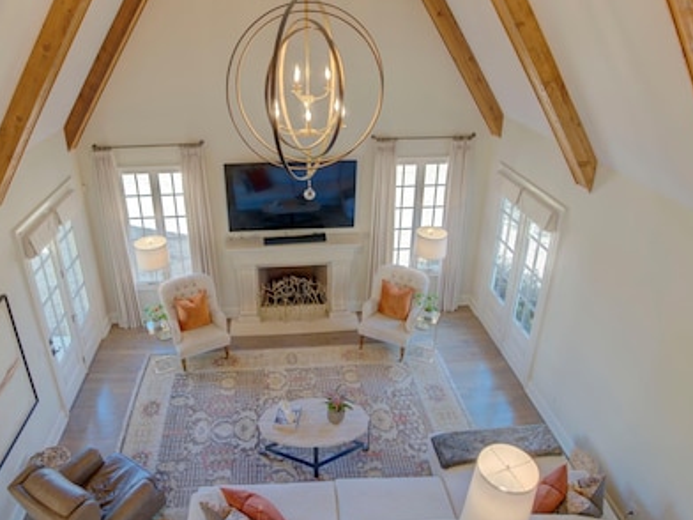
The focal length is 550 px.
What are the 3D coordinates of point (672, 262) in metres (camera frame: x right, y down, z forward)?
(2.25, 0.01, 3.96)

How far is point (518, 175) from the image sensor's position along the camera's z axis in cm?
607

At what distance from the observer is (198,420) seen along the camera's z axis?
5497mm

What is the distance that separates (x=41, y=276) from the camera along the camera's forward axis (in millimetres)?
5122

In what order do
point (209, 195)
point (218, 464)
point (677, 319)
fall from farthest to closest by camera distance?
point (209, 195)
point (218, 464)
point (677, 319)

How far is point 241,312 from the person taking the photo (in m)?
6.94

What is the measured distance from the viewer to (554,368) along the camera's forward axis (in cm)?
561

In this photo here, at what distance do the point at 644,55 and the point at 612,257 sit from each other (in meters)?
1.98

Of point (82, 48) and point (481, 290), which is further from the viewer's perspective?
point (481, 290)

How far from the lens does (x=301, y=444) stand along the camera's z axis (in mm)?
4668

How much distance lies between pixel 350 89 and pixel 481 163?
1.90m

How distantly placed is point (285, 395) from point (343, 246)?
1904mm

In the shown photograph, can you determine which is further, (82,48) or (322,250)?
(322,250)

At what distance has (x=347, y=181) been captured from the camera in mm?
6478

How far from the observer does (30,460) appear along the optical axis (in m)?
4.17

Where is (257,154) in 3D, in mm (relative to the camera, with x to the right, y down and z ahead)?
(-985, -1152, 5862)

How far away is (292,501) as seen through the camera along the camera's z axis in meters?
4.15

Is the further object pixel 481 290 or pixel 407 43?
pixel 481 290

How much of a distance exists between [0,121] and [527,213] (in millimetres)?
4829

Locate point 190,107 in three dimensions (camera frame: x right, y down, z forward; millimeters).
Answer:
(-1735, -1691, 5862)

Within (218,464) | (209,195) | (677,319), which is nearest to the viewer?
(677,319)

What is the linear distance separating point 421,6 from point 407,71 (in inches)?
26.9

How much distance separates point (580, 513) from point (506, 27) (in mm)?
3448
